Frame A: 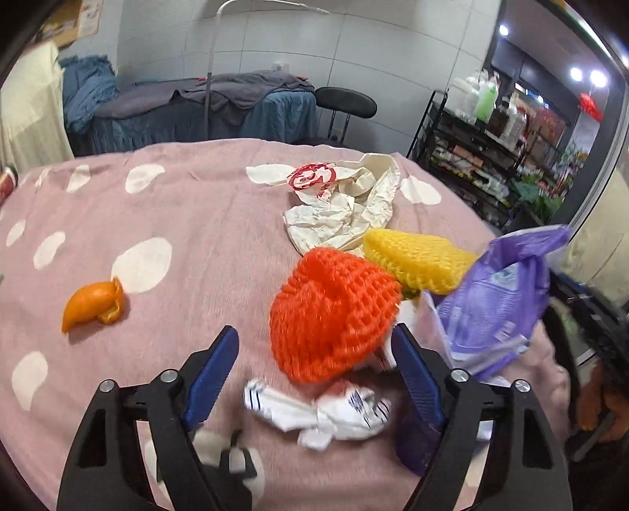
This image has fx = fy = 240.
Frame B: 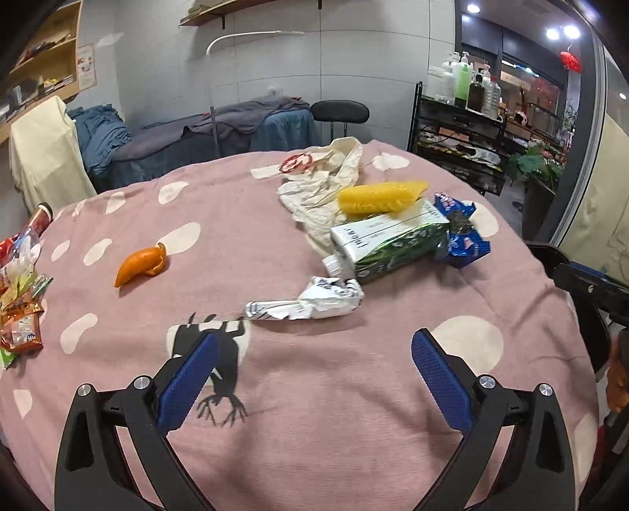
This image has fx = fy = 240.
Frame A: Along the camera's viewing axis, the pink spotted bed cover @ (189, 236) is 20.8 cm out.
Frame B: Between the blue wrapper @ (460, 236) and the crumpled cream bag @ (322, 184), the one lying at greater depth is the crumpled cream bag.
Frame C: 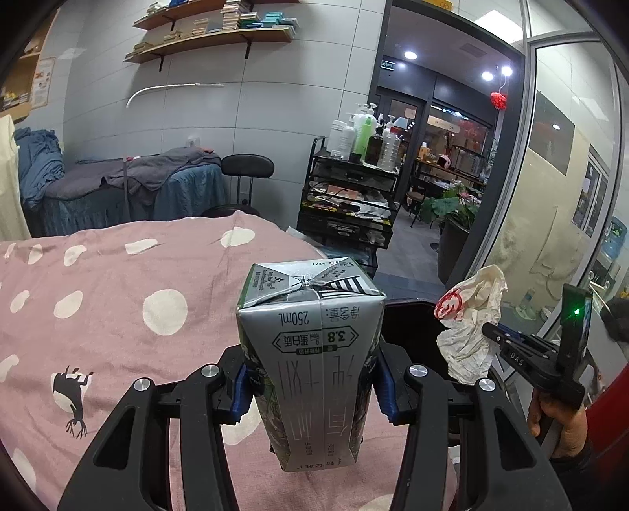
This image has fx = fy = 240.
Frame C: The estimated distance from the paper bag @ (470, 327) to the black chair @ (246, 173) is 127.7 cm.
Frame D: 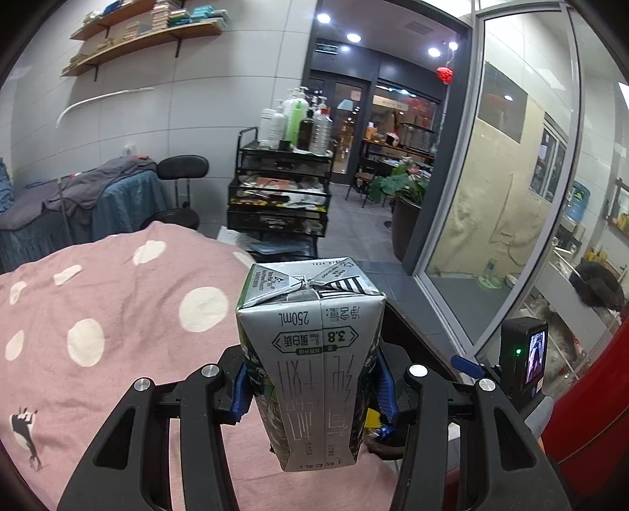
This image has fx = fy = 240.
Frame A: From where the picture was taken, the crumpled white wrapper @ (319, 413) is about 10.7 cm away.
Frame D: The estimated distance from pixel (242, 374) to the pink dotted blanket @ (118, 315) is 29.6 cm.
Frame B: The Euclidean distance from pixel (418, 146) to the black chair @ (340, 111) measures 65.2 cm.
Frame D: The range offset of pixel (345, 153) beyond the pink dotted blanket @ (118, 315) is 388.7 cm.
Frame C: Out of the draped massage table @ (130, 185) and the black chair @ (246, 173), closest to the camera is the draped massage table.
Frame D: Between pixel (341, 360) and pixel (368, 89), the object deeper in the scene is pixel (368, 89).
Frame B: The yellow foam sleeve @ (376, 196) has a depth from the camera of 22.4 cm.
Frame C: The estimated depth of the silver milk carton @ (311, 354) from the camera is 7.6 cm.
